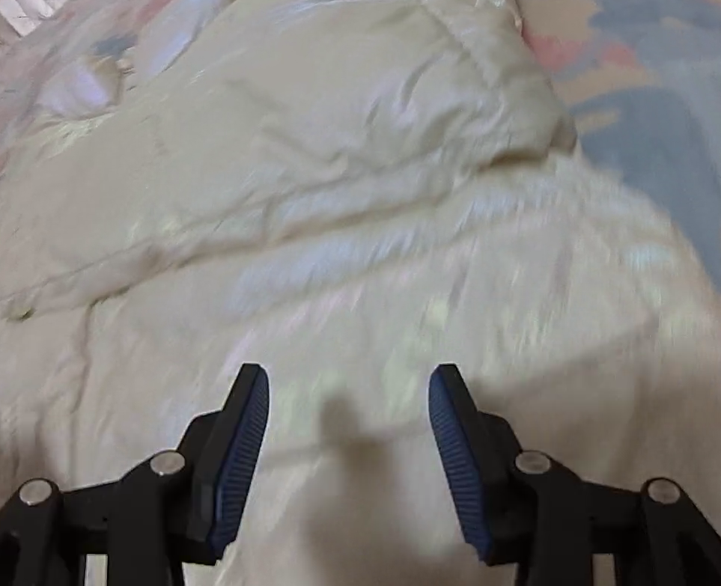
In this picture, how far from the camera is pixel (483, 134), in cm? 17.1 cm
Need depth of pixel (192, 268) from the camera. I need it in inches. 8.7 in
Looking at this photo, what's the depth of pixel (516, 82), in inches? 6.7 in
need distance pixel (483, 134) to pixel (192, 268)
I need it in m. 0.152 m
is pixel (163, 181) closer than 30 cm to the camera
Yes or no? yes
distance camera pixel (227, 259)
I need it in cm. 21.3 cm
